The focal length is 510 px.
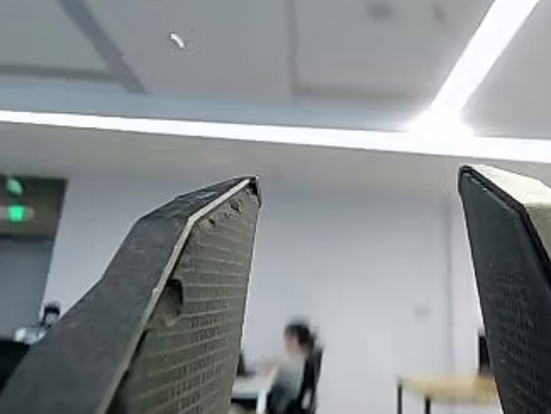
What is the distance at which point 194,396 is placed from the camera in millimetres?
73

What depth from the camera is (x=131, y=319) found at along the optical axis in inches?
2.45

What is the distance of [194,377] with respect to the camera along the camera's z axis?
0.073m

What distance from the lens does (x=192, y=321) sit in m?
0.073

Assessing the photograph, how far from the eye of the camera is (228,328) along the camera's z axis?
0.086 meters

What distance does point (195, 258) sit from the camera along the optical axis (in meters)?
0.074

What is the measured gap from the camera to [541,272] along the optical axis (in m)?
0.061

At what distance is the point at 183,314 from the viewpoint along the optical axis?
70mm

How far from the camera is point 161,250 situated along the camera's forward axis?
0.070m
